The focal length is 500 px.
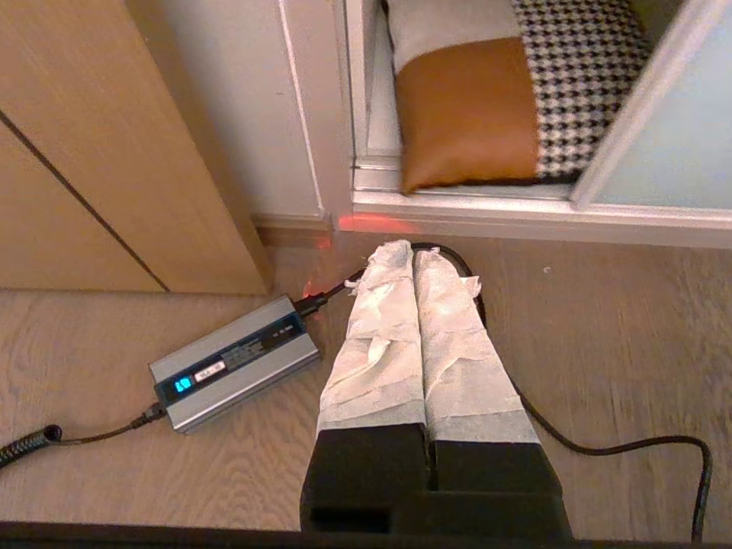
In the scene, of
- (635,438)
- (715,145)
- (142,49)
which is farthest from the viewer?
(635,438)

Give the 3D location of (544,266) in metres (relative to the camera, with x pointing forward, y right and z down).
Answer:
(0.815, 0.291, -0.014)

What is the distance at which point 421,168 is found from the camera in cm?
71.9

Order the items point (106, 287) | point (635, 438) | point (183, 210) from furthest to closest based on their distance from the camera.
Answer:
point (106, 287) > point (635, 438) > point (183, 210)

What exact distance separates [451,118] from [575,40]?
0.230 m

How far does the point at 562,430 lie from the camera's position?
0.703 m

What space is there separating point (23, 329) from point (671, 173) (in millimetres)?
1006

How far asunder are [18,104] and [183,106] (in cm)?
13.7

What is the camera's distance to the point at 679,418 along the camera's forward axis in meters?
0.709

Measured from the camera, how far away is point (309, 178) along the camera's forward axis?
70.9 centimetres

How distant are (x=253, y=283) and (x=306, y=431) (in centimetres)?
23.0

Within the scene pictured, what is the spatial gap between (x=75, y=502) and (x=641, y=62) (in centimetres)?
102.4

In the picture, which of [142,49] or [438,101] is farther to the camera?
[438,101]

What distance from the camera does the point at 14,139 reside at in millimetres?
456

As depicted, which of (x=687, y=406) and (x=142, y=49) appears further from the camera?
(x=687, y=406)

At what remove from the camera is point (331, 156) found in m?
0.674

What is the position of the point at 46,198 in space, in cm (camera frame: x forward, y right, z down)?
(54.3, -35.6, -8.4)

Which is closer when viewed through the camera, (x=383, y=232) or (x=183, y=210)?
(x=183, y=210)

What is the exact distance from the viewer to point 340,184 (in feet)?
2.407

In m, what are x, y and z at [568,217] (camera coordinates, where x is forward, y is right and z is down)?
(0.784, 0.319, -0.090)

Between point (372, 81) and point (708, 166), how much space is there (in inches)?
21.30

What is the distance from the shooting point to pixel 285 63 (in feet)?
1.717

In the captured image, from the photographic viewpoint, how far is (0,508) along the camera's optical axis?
2.204 feet
